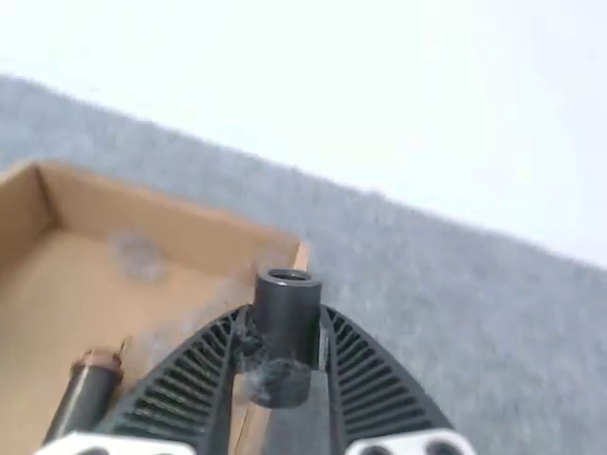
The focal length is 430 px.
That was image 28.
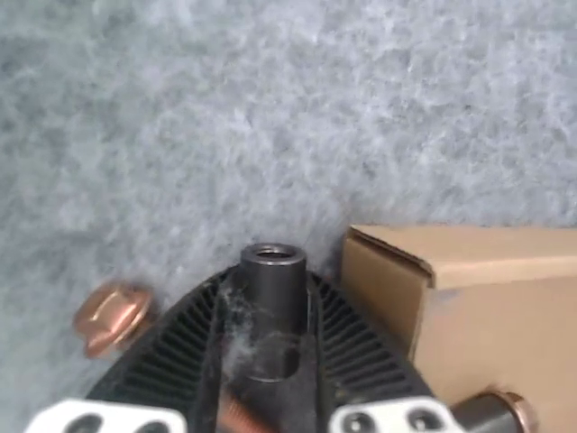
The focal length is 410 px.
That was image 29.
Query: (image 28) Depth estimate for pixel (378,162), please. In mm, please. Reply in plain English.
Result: 344 mm.
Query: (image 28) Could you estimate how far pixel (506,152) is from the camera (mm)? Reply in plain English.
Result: It's 319 mm away.
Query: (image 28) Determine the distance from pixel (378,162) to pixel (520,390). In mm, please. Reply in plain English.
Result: About 185 mm apart.
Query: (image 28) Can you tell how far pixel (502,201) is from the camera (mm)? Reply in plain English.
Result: 348 mm, roughly.
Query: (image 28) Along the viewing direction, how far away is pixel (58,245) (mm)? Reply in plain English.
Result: Roughly 257 mm from the viewpoint.
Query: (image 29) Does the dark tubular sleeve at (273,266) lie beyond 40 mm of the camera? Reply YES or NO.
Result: YES
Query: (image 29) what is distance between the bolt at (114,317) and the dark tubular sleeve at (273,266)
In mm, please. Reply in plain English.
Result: Best guess: 48 mm.
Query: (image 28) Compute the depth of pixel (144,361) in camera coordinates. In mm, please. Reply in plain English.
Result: I'd say 216 mm.
